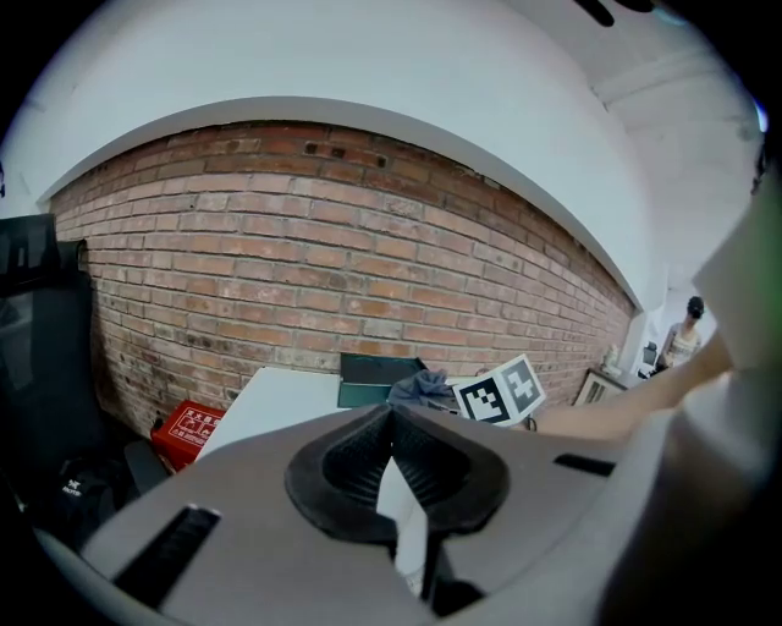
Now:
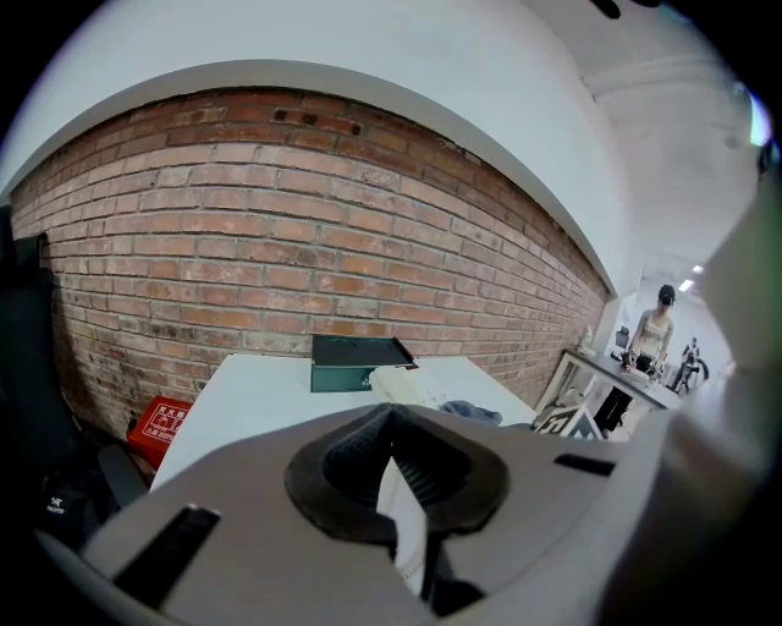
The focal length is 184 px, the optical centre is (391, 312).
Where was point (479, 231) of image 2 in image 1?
[500, 254]
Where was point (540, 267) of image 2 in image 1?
[562, 286]
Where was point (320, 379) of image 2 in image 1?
[347, 395]
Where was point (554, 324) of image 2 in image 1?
[577, 343]
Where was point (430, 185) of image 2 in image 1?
[452, 212]
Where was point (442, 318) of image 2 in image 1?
[464, 339]
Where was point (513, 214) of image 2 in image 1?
[533, 235]
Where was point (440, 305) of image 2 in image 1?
[462, 326]
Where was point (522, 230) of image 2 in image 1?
[542, 250]
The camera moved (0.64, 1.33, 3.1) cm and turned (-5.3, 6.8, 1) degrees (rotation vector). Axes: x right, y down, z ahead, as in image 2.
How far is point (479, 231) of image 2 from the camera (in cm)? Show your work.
Same point in image 1: (500, 254)
Lens distortion: too large to triangulate
Depth by eye ≈ 55.8 cm
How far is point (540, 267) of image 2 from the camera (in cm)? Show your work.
Same point in image 1: (562, 286)
Lens distortion: too large to triangulate
Depth by eye ≈ 73.1 cm
